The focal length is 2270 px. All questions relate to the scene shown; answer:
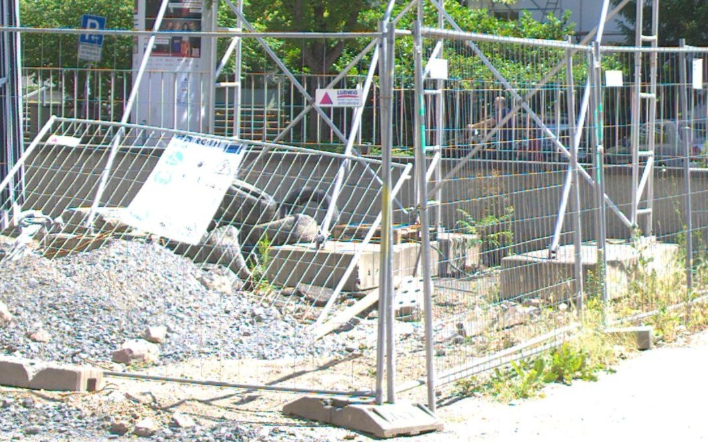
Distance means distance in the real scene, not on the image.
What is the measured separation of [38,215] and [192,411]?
10.6m

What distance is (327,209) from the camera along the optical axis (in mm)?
21319

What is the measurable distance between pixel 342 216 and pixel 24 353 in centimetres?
834

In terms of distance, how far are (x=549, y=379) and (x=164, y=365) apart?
7.44ft

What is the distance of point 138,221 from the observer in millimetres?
18445

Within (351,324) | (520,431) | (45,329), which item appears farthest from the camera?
(351,324)

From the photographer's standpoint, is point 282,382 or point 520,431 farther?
point 282,382

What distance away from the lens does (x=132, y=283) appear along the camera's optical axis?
47.9ft

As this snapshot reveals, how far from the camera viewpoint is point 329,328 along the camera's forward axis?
16310mm

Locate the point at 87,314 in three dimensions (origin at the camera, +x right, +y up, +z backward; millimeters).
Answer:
(-1610, -563, -13768)

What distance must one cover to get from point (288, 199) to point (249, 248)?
848 mm

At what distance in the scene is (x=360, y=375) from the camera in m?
12.9

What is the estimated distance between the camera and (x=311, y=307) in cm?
1749

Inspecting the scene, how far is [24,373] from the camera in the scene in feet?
38.4

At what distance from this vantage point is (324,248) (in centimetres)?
1842

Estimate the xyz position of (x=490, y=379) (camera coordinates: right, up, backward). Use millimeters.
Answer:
(733, -846, -12181)

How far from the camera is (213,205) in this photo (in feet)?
60.8

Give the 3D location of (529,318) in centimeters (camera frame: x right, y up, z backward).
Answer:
(122, -68, -1578)

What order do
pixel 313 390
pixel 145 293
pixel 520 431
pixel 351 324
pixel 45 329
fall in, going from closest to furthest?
pixel 520 431 → pixel 313 390 → pixel 45 329 → pixel 145 293 → pixel 351 324

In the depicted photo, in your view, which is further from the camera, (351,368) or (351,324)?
(351,324)

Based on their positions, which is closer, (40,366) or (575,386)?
(40,366)

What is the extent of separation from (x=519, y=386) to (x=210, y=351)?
204cm

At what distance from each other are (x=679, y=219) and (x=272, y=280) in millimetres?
4045
